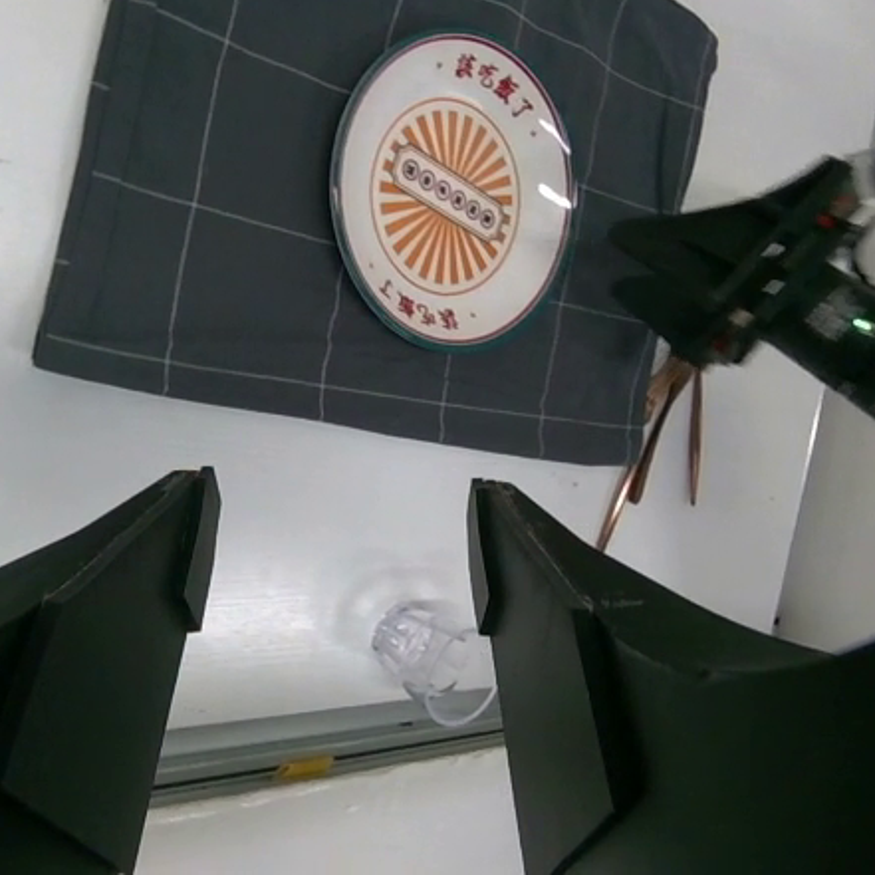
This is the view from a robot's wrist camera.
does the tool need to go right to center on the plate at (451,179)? Yes
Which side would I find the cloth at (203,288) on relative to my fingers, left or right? Left
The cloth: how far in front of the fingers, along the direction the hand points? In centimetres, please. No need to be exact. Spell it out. Twenty-four centimetres
